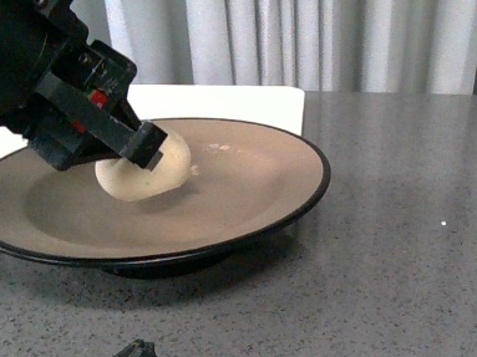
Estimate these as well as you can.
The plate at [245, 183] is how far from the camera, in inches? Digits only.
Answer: 14.2
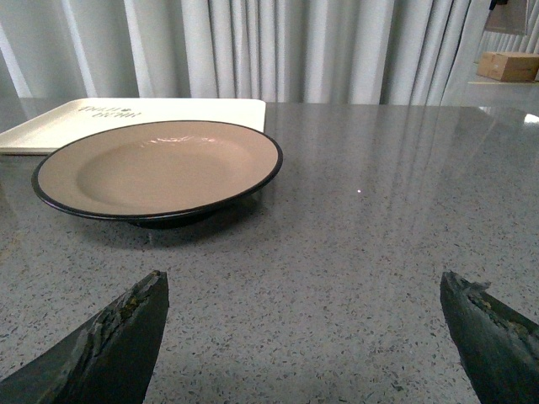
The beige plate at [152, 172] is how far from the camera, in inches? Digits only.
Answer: 14.0
